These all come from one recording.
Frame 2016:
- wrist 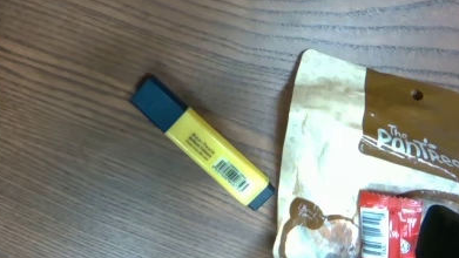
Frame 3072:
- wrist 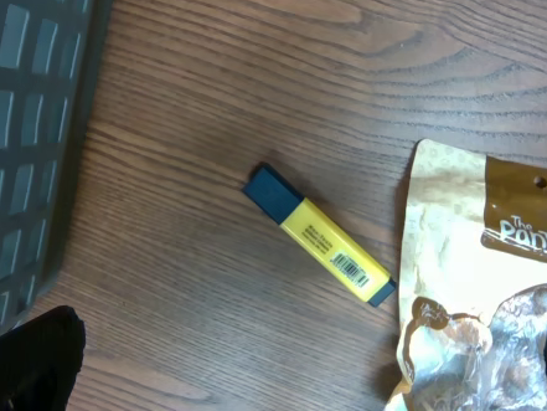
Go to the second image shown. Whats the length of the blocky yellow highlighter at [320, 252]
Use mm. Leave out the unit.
116
